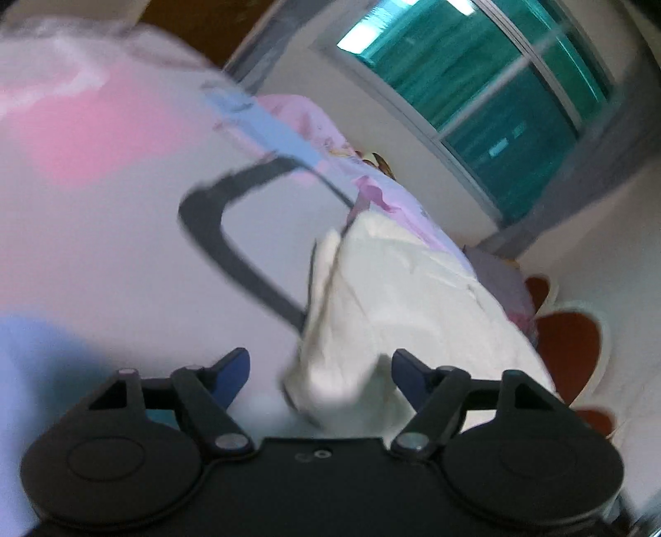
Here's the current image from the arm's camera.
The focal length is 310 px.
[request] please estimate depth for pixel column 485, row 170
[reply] 1.63 m
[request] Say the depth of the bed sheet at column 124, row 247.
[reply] 0.14 m
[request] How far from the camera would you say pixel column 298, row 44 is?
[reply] 1.28 m
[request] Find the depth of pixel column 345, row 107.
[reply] 1.48 m
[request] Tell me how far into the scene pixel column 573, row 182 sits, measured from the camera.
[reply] 1.42 m
